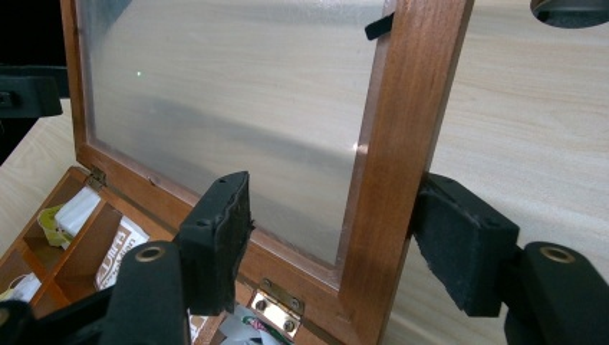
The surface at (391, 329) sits 156 millimeters from the camera.
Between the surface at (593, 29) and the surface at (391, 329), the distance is 206 millimeters.
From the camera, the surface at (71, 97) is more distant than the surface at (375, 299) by 147 millimeters.
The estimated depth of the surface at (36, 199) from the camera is 340 millimeters.
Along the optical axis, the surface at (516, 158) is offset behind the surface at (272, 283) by 31 millimeters.
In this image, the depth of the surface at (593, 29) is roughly 181 millimeters.
